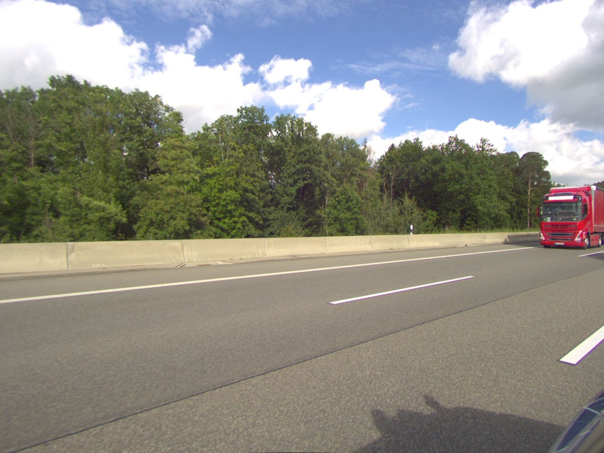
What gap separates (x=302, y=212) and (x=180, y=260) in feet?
183

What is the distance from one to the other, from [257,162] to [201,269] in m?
41.9

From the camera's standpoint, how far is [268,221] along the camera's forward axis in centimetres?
6587

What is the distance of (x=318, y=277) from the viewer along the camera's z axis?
10259mm

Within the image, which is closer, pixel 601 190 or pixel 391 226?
pixel 601 190

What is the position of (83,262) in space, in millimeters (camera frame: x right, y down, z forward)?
(-6415, 1015, 10881)

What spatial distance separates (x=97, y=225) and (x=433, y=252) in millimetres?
29932

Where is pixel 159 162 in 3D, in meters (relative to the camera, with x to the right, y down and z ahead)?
(-18.42, -7.94, 48.01)

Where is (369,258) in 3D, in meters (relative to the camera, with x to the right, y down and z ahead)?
(2.86, 1.29, 16.03)

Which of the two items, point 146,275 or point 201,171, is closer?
point 146,275

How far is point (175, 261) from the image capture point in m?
12.6

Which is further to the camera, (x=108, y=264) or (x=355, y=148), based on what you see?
(x=355, y=148)

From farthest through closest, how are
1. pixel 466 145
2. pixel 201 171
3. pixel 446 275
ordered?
1. pixel 466 145
2. pixel 201 171
3. pixel 446 275

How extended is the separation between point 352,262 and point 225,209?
34.6 metres

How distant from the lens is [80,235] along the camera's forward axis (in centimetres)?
3908

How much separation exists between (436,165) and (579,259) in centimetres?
5592

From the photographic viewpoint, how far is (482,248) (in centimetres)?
2305

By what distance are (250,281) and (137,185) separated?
46.4m

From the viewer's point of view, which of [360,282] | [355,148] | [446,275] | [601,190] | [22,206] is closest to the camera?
[360,282]

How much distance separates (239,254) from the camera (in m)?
14.4

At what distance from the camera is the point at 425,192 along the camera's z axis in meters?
75.2

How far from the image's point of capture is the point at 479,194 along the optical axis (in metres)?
61.1

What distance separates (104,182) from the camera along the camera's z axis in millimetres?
39792
